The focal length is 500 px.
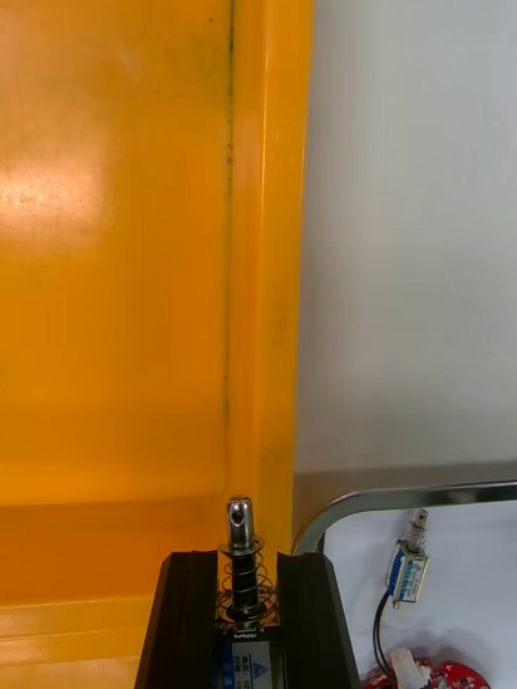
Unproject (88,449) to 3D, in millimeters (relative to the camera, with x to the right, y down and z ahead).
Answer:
(-87, 54, 252)

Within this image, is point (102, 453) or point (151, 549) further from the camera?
point (102, 453)

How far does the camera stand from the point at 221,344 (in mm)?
249

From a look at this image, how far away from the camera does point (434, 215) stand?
0.250 meters

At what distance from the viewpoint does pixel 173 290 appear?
0.783 feet

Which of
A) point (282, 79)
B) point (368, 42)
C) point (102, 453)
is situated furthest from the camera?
point (102, 453)

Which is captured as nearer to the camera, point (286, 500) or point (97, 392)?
point (286, 500)

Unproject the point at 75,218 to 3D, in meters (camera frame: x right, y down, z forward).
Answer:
(-0.084, -0.058, 0.224)

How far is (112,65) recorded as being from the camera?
211 mm

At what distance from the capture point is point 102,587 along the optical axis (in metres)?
0.205

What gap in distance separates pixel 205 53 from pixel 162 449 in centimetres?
19.1

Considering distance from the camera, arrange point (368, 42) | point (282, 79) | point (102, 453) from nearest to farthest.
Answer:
point (282, 79) < point (368, 42) < point (102, 453)

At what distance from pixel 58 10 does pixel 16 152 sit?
6.2 cm

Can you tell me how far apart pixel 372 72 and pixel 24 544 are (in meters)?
0.277

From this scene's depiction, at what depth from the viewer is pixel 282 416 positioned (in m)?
0.190

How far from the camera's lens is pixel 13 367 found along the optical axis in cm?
23.6

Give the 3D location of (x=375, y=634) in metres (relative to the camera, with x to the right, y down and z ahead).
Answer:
(0.071, 0.175, 0.299)

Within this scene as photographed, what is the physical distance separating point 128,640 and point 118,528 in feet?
0.169

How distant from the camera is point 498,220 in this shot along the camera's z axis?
25.5cm

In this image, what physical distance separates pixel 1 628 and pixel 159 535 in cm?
7.3

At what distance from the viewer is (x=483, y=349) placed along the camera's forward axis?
271 mm

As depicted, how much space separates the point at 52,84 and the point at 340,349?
0.183 meters
